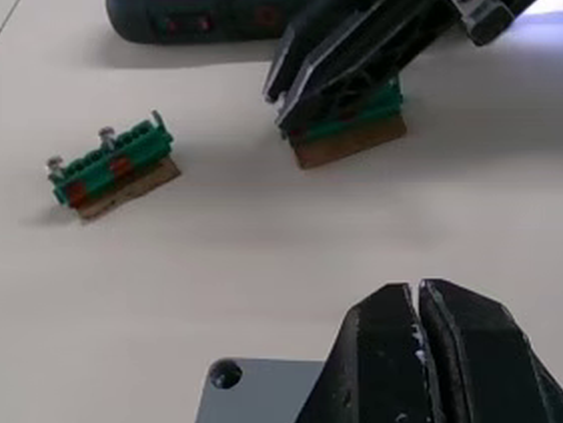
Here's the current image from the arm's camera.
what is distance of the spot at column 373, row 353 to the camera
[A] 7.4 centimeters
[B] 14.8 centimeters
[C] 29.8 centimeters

A

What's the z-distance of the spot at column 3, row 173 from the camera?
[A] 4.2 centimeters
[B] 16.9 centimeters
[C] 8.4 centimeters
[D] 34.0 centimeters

D

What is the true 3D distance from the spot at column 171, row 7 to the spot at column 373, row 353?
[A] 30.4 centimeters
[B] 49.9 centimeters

A

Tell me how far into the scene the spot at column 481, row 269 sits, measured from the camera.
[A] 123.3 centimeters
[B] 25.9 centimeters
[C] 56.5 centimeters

B

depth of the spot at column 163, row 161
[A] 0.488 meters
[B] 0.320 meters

B

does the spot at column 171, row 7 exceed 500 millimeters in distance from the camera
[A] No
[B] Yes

A

